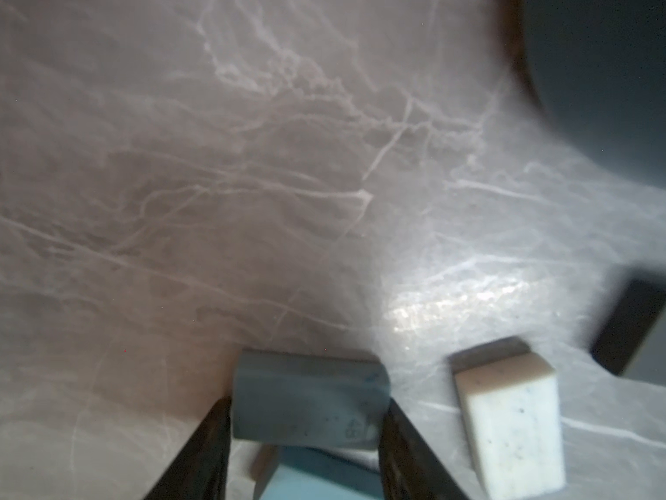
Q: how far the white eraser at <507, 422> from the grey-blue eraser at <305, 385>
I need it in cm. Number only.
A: 5.9
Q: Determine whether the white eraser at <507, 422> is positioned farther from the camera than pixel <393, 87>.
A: yes
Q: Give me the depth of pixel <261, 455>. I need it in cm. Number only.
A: 10.1
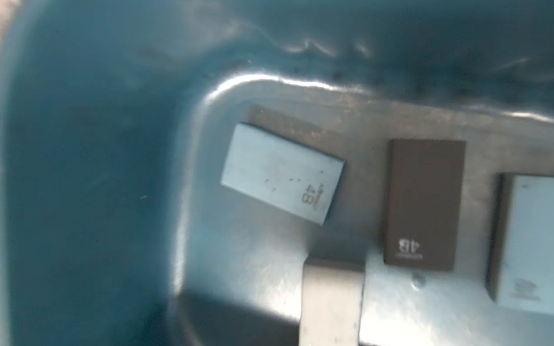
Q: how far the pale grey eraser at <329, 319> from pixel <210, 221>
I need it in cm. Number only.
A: 6.5
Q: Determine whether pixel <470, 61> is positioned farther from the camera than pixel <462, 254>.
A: no
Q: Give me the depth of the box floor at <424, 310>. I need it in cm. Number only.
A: 11.0
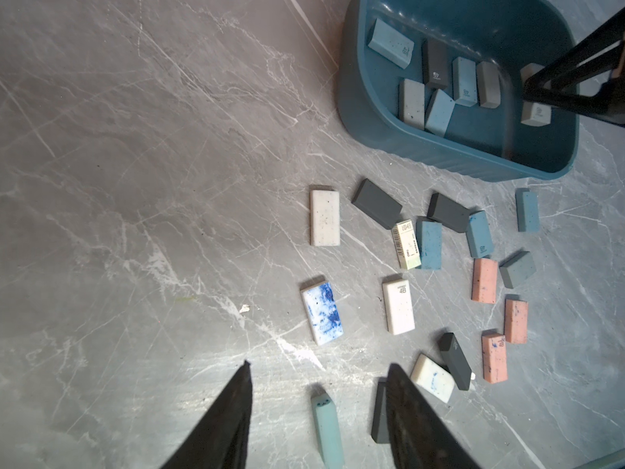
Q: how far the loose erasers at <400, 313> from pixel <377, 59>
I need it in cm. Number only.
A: 22.8
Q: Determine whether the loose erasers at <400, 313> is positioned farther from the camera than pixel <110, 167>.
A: yes
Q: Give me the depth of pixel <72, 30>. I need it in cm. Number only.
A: 18.1
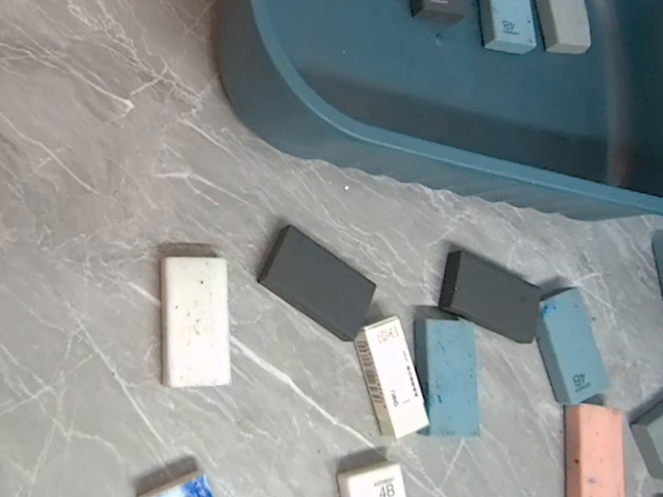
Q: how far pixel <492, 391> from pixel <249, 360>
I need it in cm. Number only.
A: 11.6
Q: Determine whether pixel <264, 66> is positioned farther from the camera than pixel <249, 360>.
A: no
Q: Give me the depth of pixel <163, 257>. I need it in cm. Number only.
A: 26.0
